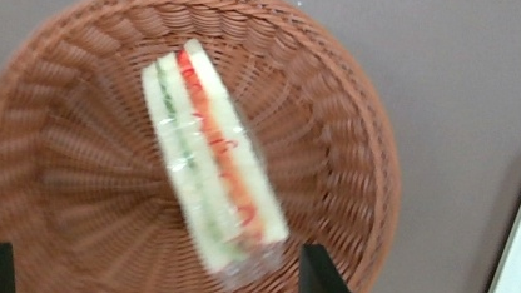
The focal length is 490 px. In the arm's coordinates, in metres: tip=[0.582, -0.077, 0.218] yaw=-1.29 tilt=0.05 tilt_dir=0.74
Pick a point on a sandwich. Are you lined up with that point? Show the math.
Sandwich: at (212, 160)
Where the gripper would land: (179, 163)
Gap right in the image ≈ 0.019 m
Gap up in the image ≈ 0.003 m
Image right, in the arm's axes = (cos(yaw), sin(yaw)) = (cos(-1.29), sin(-1.29)) = (0.277, -0.961)
Image up, in the arm's axes = (-sin(yaw), cos(yaw)) = (0.961, 0.277)
Move = gap right × image right + gap up × image up = 0.019 × (0.277, -0.961) + 0.003 × (0.961, 0.277) = (0.008, -0.017) m
New position = tip + move = (0.582, -0.077) + (0.008, -0.017) = (0.590, -0.094) m
Distance to move = √(0.008² + (-0.017)²) = 0.019 m
Lined up (within 0.02 m)? 0.019 < 0.02, so yes
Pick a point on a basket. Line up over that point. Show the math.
Basket: at (55, 139)
Where the gripper would land: (179, 163)
Gap right in the image ≈ -0.100 m
Gap up in the image ≈ -0.002 m
Image right, in the arm's axes = (cos(yaw), sin(yaw)) = (cos(-1.29), sin(-1.29)) = (0.277, -0.961)
Image up, in the arm's axes = (-sin(yaw), cos(yaw)) = (0.961, 0.277)
Move = gap right × image right + gap up × image up = -0.100 × (0.277, -0.961) + (-0.002) × (0.961, 0.277) = (-0.030, 0.096) m
New position = tip + move = (0.582, -0.077) + (-0.030, 0.096) = (0.552, 0.019) m
Distance to move = √((-0.030)² + 0.096²) = 0.101 m
Lined up before moving (within 0.02 m)? 0.101 ≥ 0.02, so no
